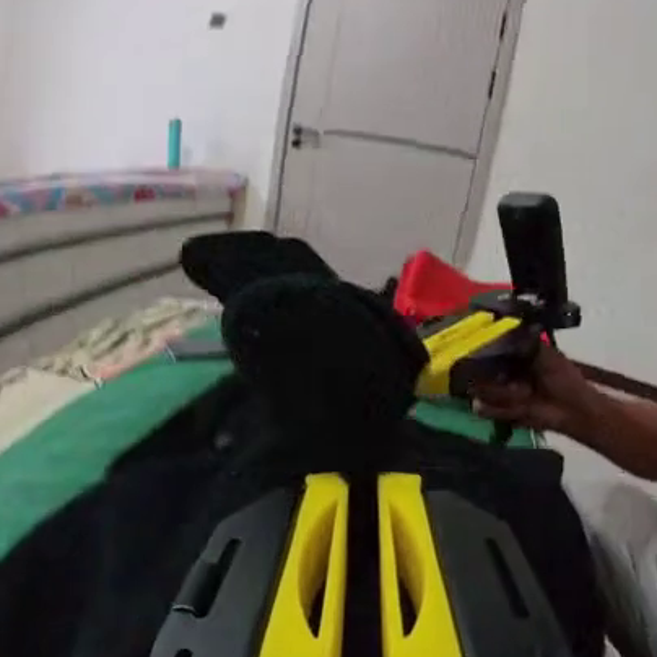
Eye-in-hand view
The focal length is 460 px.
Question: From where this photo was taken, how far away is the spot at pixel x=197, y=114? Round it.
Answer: Approximately 2.66 m.

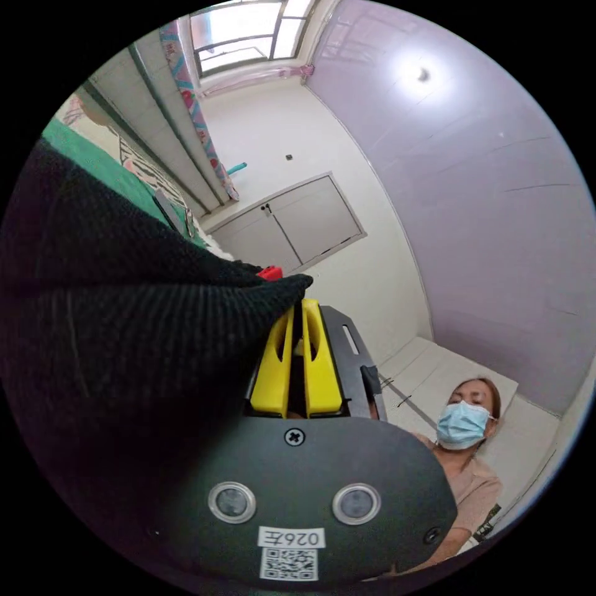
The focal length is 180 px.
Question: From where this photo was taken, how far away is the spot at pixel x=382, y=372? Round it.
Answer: Approximately 2.68 m.

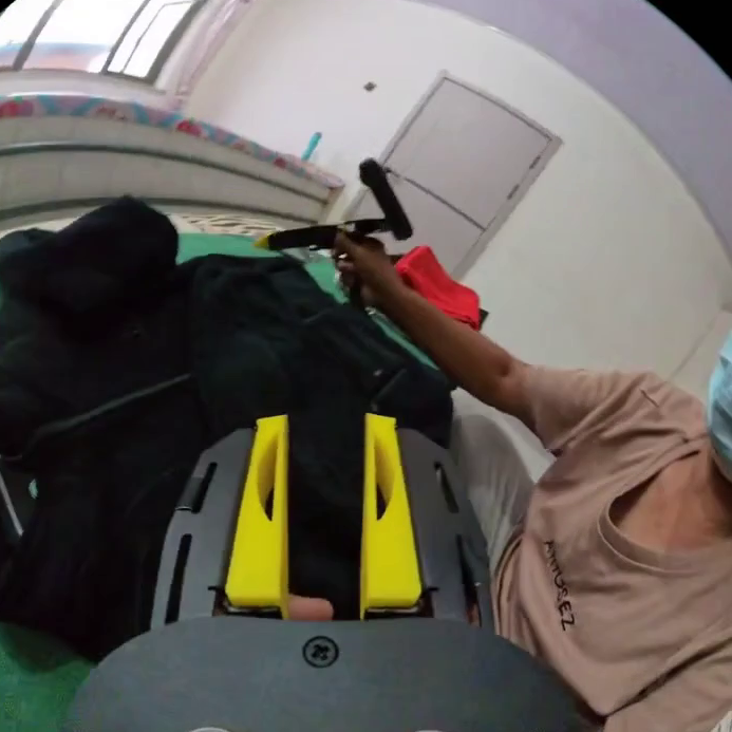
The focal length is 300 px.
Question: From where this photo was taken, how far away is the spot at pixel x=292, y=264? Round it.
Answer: Approximately 0.72 m.

